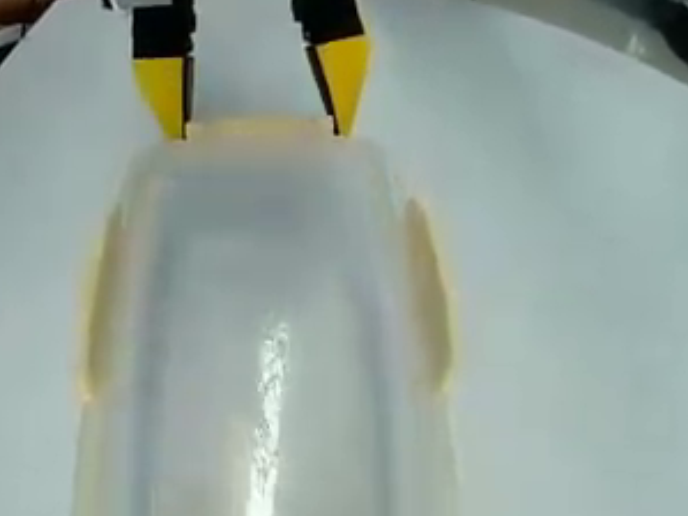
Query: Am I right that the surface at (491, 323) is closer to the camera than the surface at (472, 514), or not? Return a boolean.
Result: False
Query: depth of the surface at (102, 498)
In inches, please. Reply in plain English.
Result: Along the camera's viewing axis, the surface at (102, 498) is 6 in out.
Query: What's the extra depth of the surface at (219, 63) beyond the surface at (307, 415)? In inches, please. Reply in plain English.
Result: The difference in camera distance, the surface at (219, 63) minus the surface at (307, 415), is 7 in.
